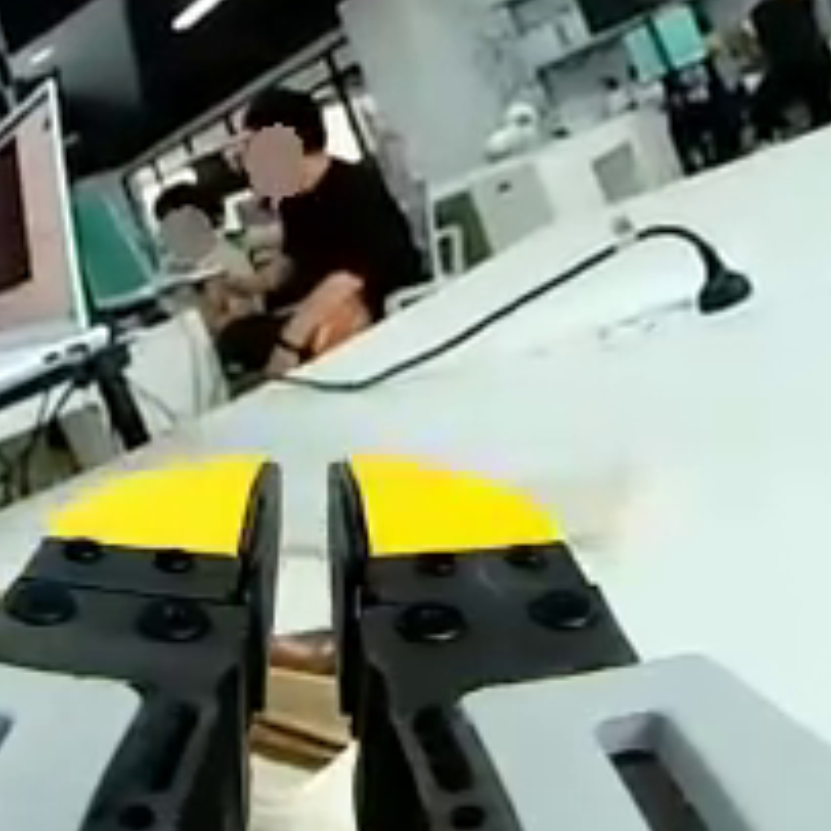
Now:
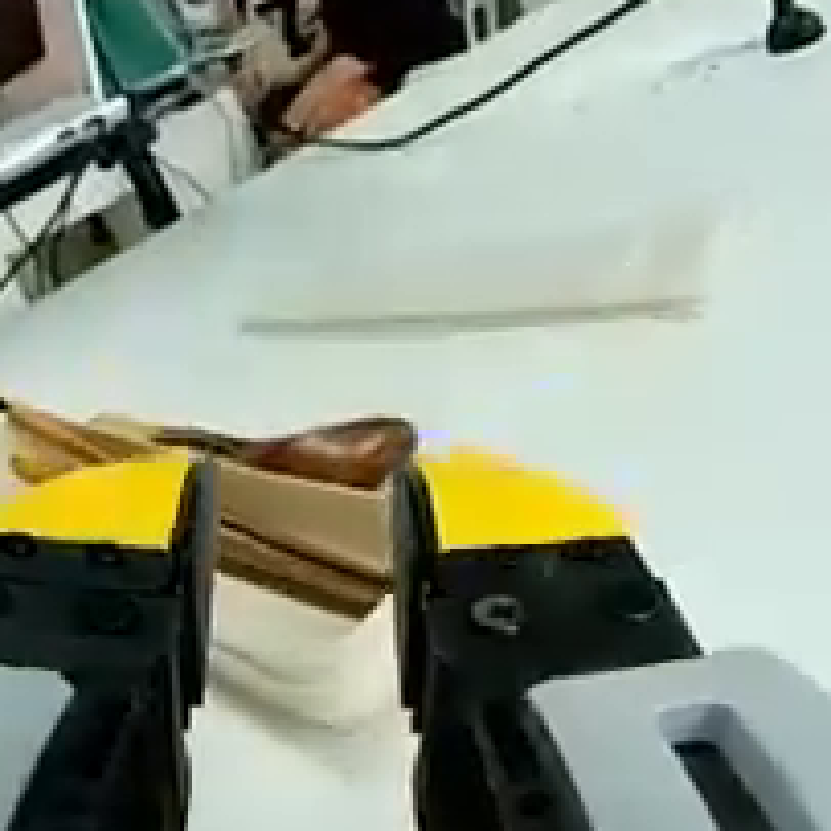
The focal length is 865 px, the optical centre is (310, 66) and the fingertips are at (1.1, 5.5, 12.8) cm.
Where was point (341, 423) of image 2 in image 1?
[307, 631]
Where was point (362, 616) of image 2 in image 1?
[326, 765]
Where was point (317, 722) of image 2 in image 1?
out of view
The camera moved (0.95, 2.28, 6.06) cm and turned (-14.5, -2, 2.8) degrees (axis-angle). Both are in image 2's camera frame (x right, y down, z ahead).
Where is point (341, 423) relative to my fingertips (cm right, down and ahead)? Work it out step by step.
Match in image 1: (307, 631)
Lens distortion: too large to triangulate
Depth by eye ≈ 25.2 cm
Right of the camera ≈ 1.0 cm
Down from the camera ≈ 11.1 cm
From the fingertips = (right, down, depth) − fingertips = (1.0, 11.1, 25.2) − (1.1, 5.5, 12.8) = (-0.1, 5.6, 12.4) cm
Between the fingers? no
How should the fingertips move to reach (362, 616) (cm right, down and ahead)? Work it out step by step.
Match in image 1: (326, 765)
Lens distortion: too large to triangulate
Depth by eye ≈ 16.2 cm
Right of the camera ≈ 1.1 cm
Down from the camera ≈ 12.1 cm
From the fingertips = (right, down, depth) − fingertips = (1.1, 12.1, 16.2) − (1.1, 5.5, 12.8) = (0.0, 6.6, 3.4) cm
Between the fingers? no
